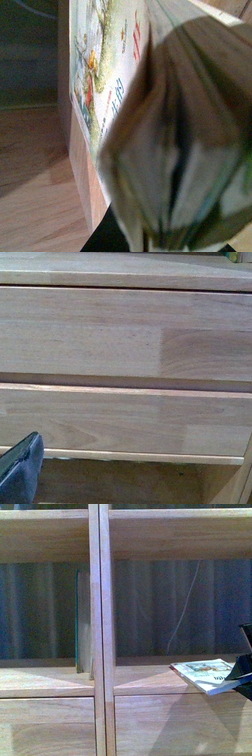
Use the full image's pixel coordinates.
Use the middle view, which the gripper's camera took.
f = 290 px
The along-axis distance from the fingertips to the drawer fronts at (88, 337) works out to 311 mm.
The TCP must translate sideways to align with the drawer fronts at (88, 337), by 69 mm left.
